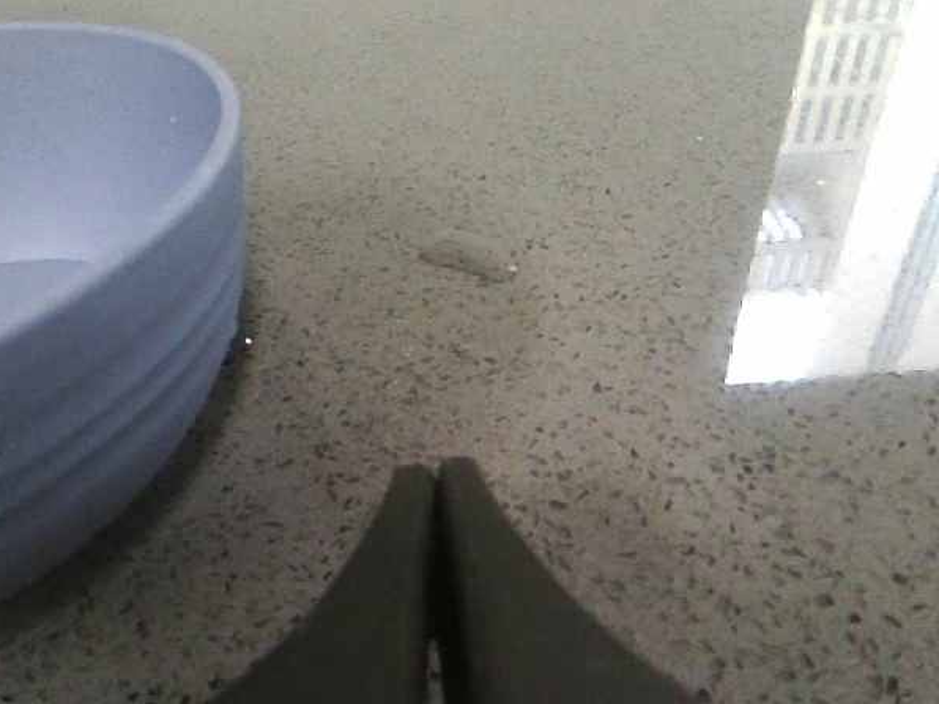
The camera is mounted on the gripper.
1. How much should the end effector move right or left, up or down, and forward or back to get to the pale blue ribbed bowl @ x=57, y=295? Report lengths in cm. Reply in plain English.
The pale blue ribbed bowl @ x=57, y=295 is 5 cm to the left, 4 cm up and 1 cm back.
